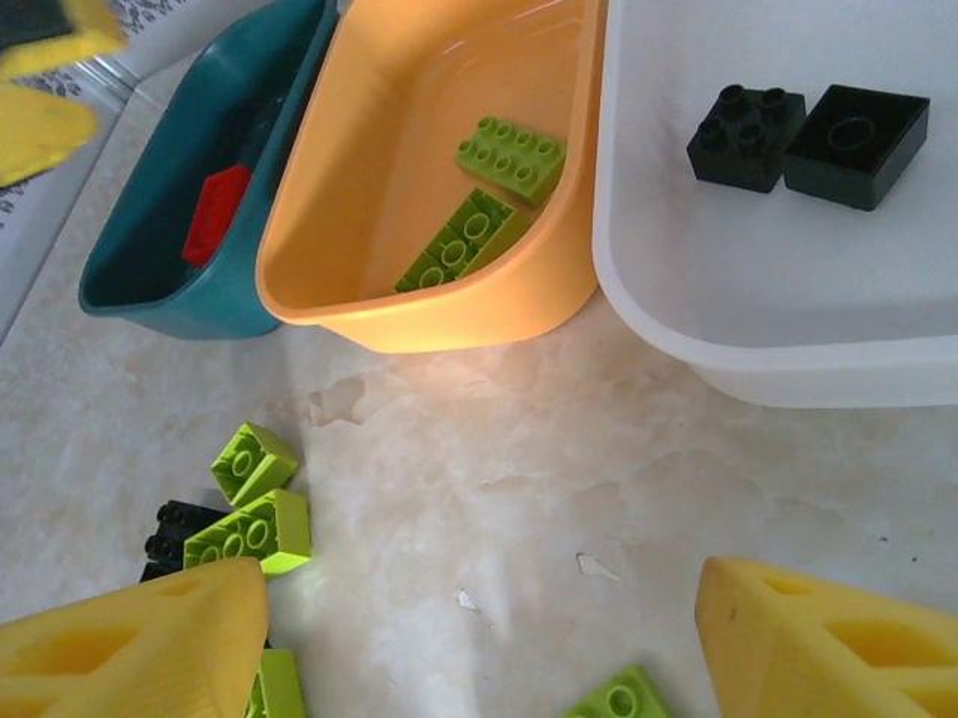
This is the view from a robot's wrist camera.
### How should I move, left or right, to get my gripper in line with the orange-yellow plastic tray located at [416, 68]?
left

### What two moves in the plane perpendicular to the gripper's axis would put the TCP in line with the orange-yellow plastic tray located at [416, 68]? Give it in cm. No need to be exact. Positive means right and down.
-4, -8

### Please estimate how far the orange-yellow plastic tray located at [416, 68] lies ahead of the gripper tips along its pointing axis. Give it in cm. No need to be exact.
35

